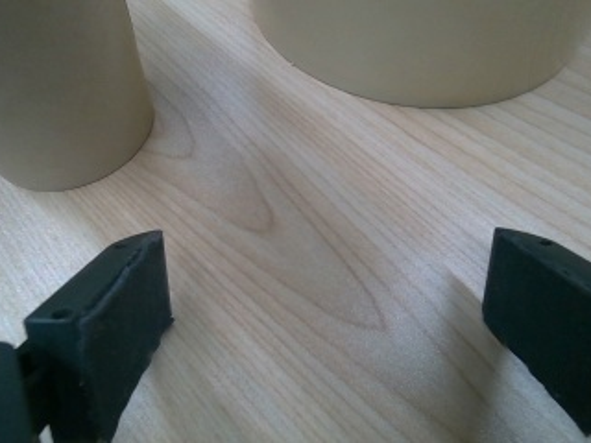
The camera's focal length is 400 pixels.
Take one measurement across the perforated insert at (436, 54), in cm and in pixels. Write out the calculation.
True span ~ 10.3 cm
Opposite edges: (279, 54), (575, 54)
Span in pixels = 575 - 279 = 296 px
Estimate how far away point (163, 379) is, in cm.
9.4
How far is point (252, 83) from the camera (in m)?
0.141
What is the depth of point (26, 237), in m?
0.112
